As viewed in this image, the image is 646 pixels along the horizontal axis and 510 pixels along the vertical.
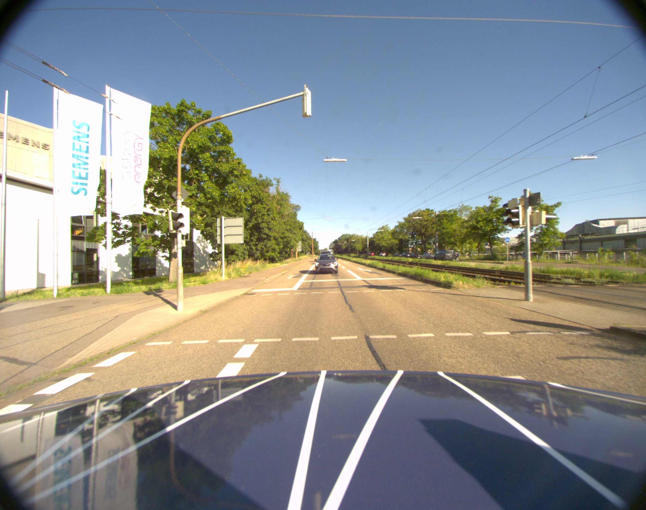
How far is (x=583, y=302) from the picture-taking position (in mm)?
6755

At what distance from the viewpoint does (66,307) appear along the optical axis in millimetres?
7969

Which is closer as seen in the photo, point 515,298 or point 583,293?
point 515,298

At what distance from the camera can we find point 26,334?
16.9 feet

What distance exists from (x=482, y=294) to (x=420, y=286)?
116 inches

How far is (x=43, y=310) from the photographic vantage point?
7.62m

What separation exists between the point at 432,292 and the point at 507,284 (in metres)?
4.15

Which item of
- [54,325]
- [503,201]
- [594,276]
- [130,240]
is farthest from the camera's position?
[503,201]

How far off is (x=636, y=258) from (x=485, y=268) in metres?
15.9

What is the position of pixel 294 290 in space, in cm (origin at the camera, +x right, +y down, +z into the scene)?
(-144, 159, 1101)

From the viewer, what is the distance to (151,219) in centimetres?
1448

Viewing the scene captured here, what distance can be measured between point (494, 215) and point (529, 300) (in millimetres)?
34951

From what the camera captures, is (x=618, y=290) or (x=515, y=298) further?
(x=618, y=290)

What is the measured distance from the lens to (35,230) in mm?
16906

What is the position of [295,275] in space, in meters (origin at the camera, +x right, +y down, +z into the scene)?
(-2.30, 1.45, 18.26)

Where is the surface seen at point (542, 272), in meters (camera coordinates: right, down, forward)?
(13.46, 0.94, 13.96)

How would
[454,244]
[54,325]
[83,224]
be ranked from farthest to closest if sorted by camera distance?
[454,244] → [83,224] → [54,325]

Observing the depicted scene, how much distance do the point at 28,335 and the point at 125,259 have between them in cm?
2440

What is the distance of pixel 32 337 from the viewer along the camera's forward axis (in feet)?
16.5

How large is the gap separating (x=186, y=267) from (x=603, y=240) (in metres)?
74.3

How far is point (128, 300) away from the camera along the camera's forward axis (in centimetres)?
898

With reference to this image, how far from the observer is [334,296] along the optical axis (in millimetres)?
8983

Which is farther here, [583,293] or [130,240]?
[130,240]
